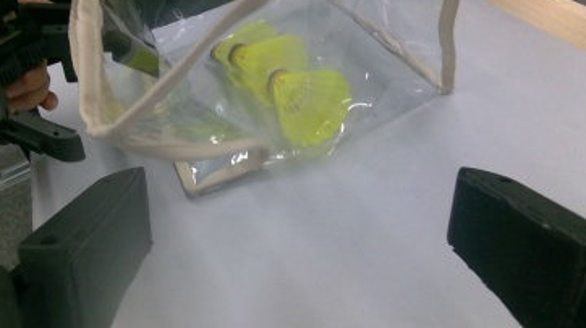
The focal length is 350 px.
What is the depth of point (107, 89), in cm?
17.0
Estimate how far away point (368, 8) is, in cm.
39.7
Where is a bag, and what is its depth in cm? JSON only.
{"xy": [245, 63], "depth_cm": 31.4}
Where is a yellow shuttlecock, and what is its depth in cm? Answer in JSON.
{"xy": [311, 92], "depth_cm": 28.7}
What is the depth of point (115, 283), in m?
0.07
